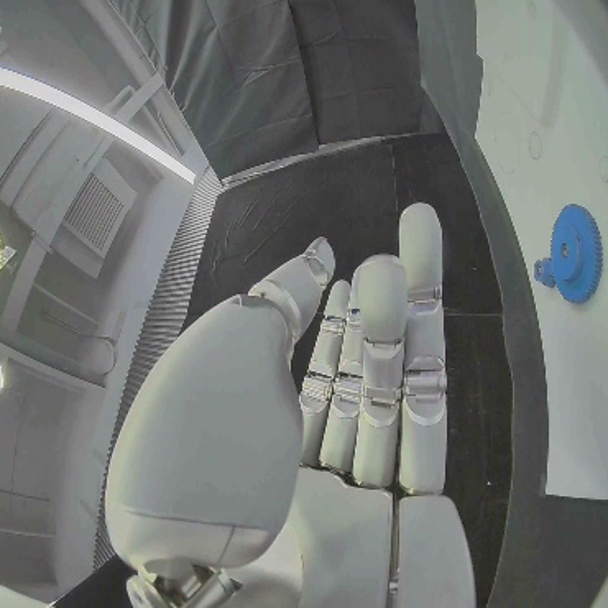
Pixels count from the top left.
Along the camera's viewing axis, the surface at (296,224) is 100.1 cm out.
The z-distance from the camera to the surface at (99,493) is 71.9 cm.
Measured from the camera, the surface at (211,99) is 96.5 cm away.
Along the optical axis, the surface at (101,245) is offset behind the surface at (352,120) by 21.4 cm.
